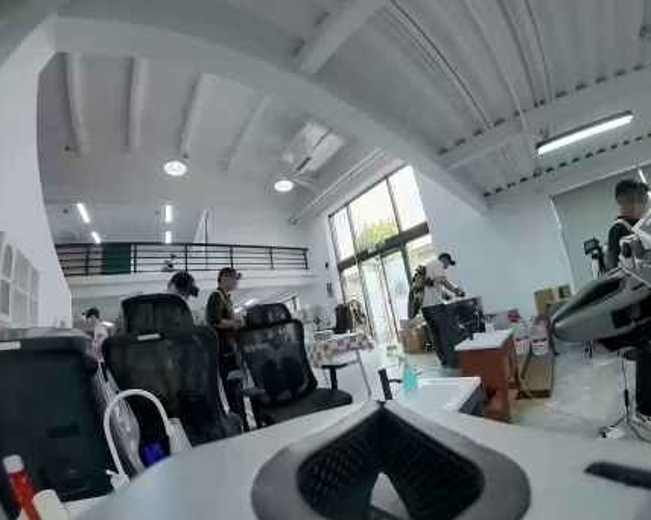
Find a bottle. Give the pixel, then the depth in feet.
(x=408, y=377), 3.5 ft
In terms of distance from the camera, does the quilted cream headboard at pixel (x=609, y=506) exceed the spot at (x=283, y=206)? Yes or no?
I don't see the quilted cream headboard anywhere in the frame.
